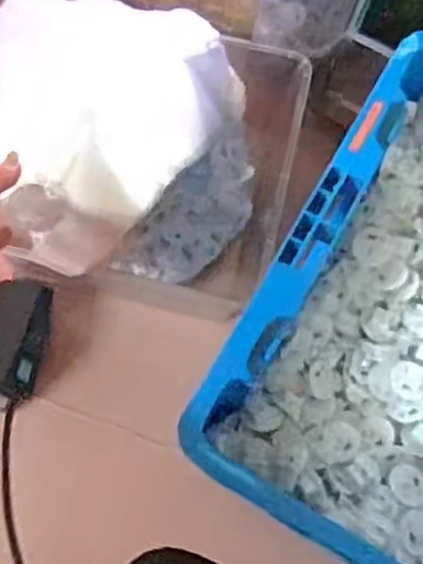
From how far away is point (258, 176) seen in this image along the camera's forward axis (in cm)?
90.8

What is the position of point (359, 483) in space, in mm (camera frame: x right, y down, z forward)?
(118, 162, 623)

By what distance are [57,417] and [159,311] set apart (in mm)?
161

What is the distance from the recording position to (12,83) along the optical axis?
61.1 cm

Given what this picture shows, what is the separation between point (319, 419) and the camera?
2.050ft

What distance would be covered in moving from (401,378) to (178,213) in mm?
277

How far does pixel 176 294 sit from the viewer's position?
85.0 centimetres

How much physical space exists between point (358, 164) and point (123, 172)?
0.185 m

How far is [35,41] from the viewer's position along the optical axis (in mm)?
643

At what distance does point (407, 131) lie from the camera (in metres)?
0.671

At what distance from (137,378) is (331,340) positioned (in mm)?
278

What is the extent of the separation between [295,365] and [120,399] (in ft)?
0.884

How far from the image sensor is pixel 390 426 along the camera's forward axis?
0.645 meters

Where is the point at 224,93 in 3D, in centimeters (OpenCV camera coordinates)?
(1.2, -17.2, 68.0)

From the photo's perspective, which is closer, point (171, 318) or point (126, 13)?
point (126, 13)

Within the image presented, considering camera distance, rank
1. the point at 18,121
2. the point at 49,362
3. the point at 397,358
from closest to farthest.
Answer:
the point at 18,121, the point at 397,358, the point at 49,362

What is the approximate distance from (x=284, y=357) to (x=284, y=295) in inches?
4.36

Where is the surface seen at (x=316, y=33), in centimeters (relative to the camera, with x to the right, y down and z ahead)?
(12.5, -29.7, 89.1)

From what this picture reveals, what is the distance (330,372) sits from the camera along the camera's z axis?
0.653 metres

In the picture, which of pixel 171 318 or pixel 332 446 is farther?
pixel 171 318

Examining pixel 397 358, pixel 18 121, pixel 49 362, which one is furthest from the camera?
pixel 49 362

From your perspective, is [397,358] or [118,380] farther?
[118,380]

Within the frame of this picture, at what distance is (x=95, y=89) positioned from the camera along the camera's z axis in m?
0.623
